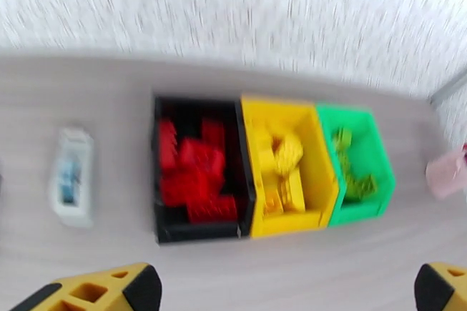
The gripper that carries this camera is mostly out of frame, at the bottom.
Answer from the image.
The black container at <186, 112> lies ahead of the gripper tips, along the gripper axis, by 30.5 centimetres.
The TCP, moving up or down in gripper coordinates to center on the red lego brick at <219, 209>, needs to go 16.5 centimetres down.
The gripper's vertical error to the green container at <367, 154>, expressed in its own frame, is 16.0 centimetres down.
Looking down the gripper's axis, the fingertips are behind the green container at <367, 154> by 38.2 centimetres.
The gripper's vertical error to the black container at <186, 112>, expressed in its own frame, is 5.3 centimetres down.
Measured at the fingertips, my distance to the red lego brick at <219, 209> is 30.7 centimetres.
